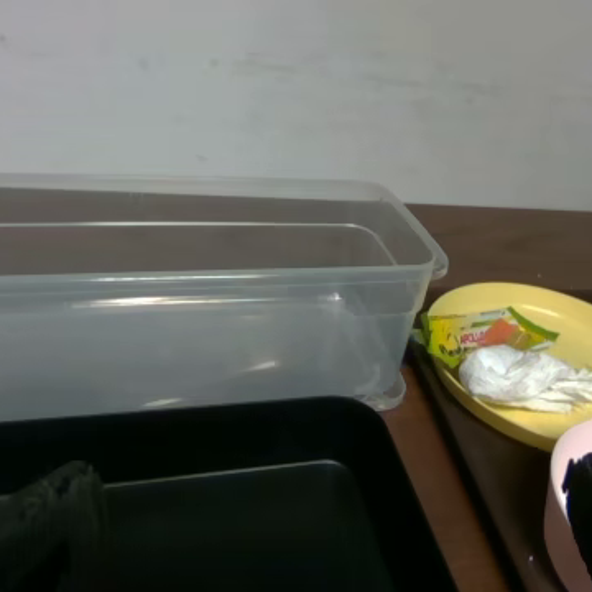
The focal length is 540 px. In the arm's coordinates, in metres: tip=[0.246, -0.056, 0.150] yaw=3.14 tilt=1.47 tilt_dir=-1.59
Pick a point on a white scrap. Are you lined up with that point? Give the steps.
White scrap: pixel (518, 379)
Going straight down, the gripper lands: below the picture
Gap right in the picture ≈ 0.141 m
Gap up in the picture ≈ 0.197 m
Picture right, in the arm's axes = (cos(yaw), sin(yaw)) = (cos(3.14), sin(3.14)) = (-1.000, 0.002)
Picture up, in the arm's axes = (-sin(yaw), cos(yaw)) = (-0.002, -1.000)
Move = gap right × picture right + gap up × picture up = 0.141 × (-1.000, 0.002) + 0.197 × (-0.002, -1.000) = (-0.141, -0.197) m
Goal = tip + move = (0.246, -0.056) + (-0.141, -0.197) = (0.105, -0.253) m
Distance to move = √((-0.141)² + (-0.197)²) = 0.242 m
Lined up (within 0.02 m)? 0.242 ≥ 0.02, so no
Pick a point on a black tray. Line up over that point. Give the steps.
Black tray: pixel (259, 494)
Going straight down, the gripper lands: below the picture
Gap right in the picture ≈ -0.012 m
Gap up in the picture ≈ 0.120 m
Picture right, in the arm's axes = (cos(yaw), sin(yaw)) = (cos(3.14), sin(3.14)) = (-1.000, 0.002)
Picture up, in the arm's axes = (-sin(yaw), cos(yaw)) = (-0.002, -1.000)
Move = gap right × picture right + gap up × picture up = -0.012 × (-1.000, 0.002) + 0.120 × (-0.002, -1.000) = (0.012, -0.120) m
Goal = tip + move = (0.246, -0.056) + (0.012, -0.120) = (0.258, -0.176) m
Distance to move = √(0.012² + (-0.120)²) = 0.121 m
Lined up before the move (within 0.02 m)? 0.121 ≥ 0.02, so no
